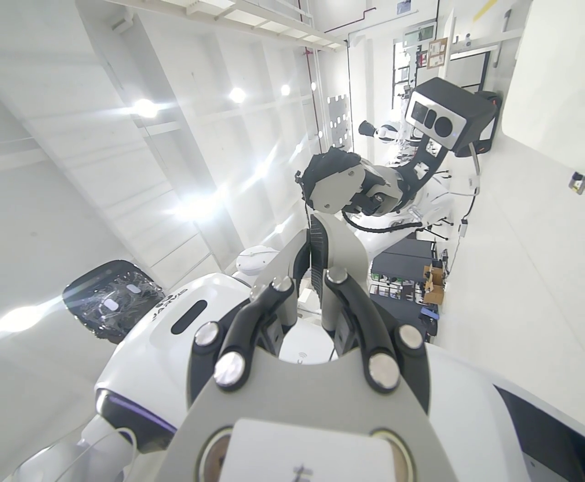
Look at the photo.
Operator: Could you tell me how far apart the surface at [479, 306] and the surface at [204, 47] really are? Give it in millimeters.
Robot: It comes to 5941 mm.
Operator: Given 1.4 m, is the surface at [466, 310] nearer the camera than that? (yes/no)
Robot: No.
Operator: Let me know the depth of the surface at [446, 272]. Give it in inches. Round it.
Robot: I'd estimate 155 in.
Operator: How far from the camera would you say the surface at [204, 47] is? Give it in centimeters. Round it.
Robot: 382 cm.
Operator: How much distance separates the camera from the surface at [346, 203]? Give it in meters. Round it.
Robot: The depth is 0.20 m.
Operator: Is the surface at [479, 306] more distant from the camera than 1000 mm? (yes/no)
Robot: Yes.
